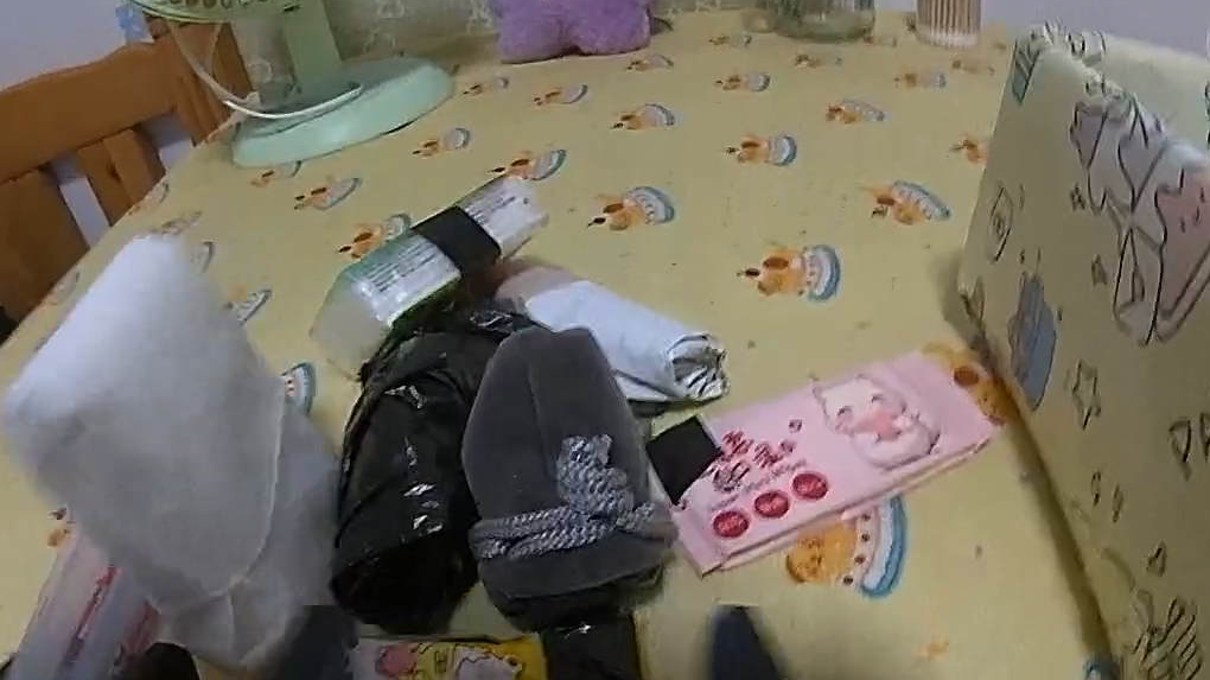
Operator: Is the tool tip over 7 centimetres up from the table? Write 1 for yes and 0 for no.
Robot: 0
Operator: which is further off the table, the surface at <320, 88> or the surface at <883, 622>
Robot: The surface at <320, 88>
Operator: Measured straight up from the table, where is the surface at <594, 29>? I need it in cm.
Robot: 2.2 centimetres
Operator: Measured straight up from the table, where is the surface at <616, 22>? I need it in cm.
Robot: 2.5 centimetres
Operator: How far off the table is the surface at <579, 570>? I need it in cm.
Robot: 3.2 centimetres
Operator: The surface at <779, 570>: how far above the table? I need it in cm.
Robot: 0.0 centimetres
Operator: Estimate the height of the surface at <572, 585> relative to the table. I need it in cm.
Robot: 3.0 centimetres
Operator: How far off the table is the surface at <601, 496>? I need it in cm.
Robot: 4.1 centimetres
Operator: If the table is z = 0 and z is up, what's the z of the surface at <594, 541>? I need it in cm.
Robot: 3.6 centimetres
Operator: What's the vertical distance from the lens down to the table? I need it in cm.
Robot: 14.2 centimetres
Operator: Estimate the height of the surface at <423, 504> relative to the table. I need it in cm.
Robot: 3.1 centimetres
